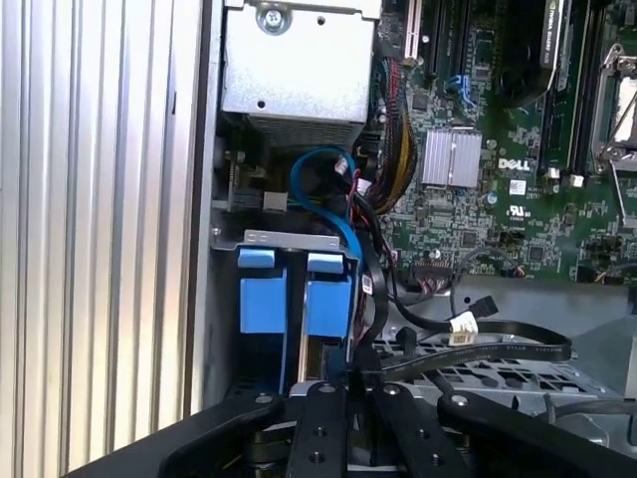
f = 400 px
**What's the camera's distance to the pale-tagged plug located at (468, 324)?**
29.9 centimetres.

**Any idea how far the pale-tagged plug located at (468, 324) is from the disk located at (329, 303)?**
16.1 centimetres.

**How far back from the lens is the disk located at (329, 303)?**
18.4 centimetres.

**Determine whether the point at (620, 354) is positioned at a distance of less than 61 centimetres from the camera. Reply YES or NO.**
YES.

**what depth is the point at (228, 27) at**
16.3 centimetres.

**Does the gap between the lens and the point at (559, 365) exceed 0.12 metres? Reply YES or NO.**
YES.

